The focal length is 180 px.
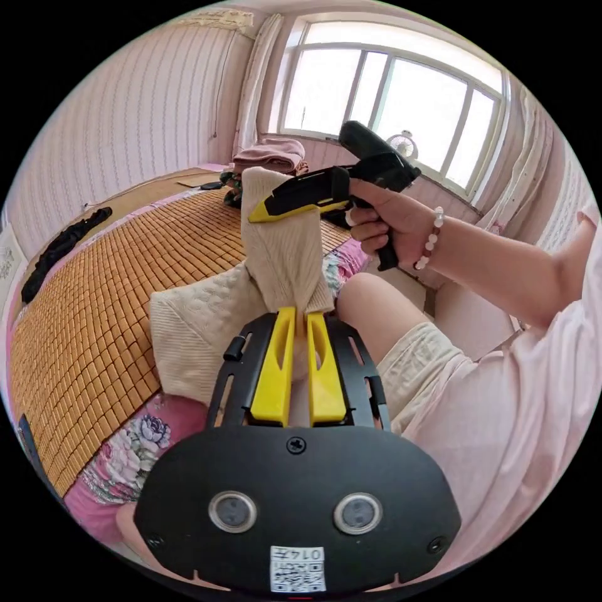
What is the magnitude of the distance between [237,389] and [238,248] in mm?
505

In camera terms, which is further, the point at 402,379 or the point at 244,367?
the point at 402,379

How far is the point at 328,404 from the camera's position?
2.51 inches

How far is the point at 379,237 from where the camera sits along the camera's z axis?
7.06 inches

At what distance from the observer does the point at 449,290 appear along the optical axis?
1319 millimetres

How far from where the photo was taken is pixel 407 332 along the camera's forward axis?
0.260 m

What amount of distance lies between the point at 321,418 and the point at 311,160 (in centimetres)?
203.5

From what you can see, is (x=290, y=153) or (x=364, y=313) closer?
(x=364, y=313)

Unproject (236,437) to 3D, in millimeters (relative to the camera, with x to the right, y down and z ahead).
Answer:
(-22, 43, 46)

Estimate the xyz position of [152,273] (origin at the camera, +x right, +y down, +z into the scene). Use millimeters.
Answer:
(-420, -94, 379)

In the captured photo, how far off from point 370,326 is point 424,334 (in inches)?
3.92

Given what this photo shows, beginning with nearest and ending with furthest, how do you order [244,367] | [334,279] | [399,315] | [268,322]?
[244,367] → [268,322] → [399,315] → [334,279]

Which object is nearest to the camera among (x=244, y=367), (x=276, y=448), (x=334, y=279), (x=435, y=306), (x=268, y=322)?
(x=276, y=448)

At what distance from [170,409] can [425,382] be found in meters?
0.389

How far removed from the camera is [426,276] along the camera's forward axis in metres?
1.556

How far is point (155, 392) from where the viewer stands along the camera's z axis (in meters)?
0.216

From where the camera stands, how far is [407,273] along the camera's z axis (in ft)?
5.508

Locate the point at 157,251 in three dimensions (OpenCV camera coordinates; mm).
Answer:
(-469, -177, 436)

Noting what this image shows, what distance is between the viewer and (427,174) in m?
1.035

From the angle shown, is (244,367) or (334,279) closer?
(244,367)

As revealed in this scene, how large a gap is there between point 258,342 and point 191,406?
25.5cm

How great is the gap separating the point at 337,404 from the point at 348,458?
0.078 ft

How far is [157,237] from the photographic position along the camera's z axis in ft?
1.573
